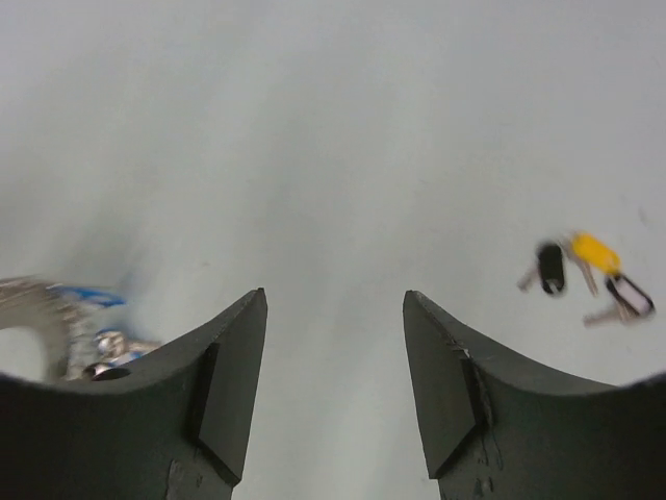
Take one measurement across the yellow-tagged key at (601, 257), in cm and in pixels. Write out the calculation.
True span ≈ 5.4 cm
Endpoints: (573, 238), (619, 270)
Span in pixels = √((619 − 573)² + (270 − 238)²) = 56 px
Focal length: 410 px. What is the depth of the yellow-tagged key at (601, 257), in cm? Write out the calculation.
Distance = focal length × true span / span in pixels = 410 × 5.4 / 56 = 39.5 cm
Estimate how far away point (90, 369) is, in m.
0.36
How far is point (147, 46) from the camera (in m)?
0.42
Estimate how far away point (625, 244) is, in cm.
38.8
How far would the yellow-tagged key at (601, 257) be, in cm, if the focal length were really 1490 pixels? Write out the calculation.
Distance = focal length × true span / span in pixels = 1490 × 5.4 / 56 = 143.7 cm
